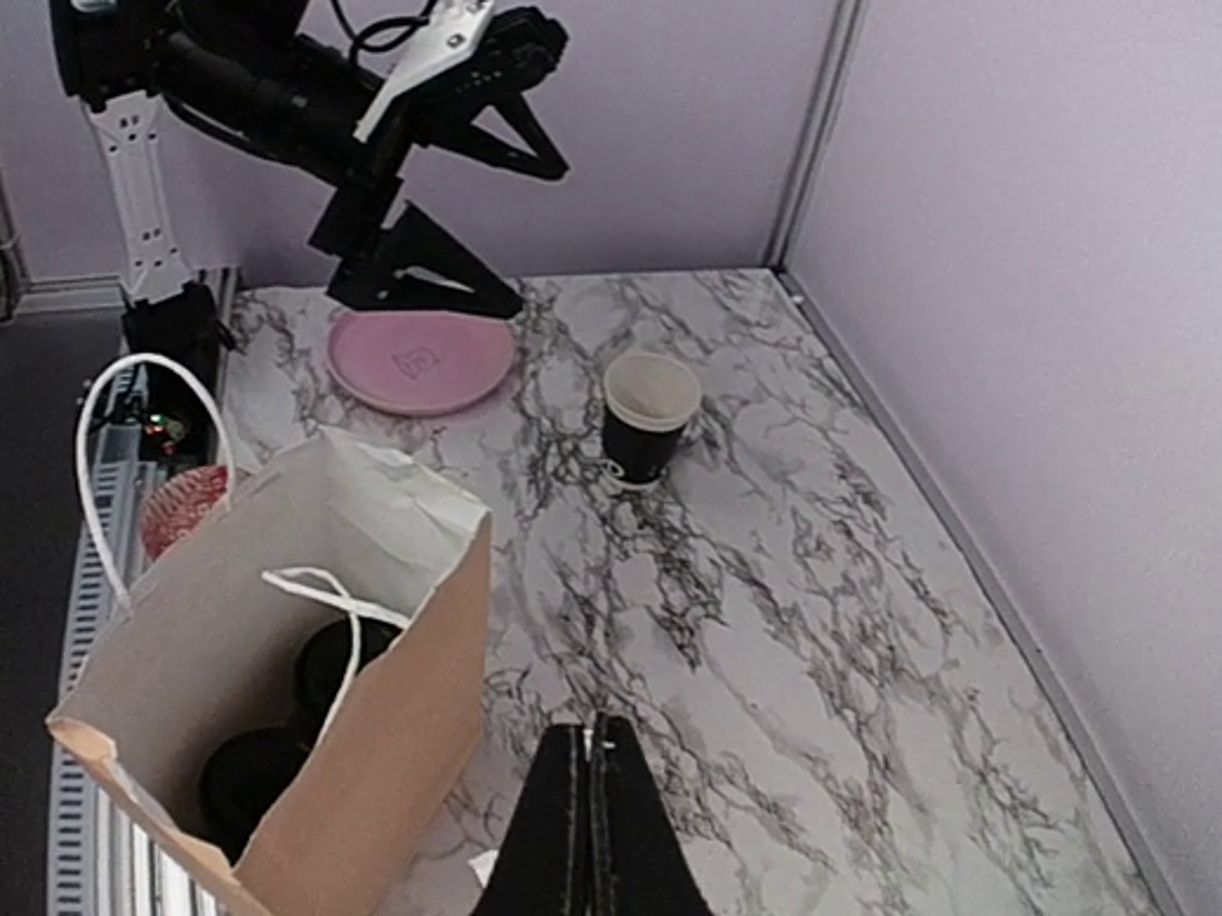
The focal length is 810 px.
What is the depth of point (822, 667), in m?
0.631
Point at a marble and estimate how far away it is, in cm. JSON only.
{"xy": [862, 752], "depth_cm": 57.0}
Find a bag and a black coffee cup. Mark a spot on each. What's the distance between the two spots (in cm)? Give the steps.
Bag: at (187, 669), depth ≈ 35.6 cm
Black coffee cup: at (653, 396), depth ≈ 72.4 cm
Offset in the image plane ≈ 29.0 cm
Depth offset = 72.4 − 35.6 = 36.8 cm
Total distance = √(offset in the image plane² + depth offset²) = √(29.0² + 36.8²) = 46.9 cm
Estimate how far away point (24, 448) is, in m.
0.679
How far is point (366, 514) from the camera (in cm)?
44.5
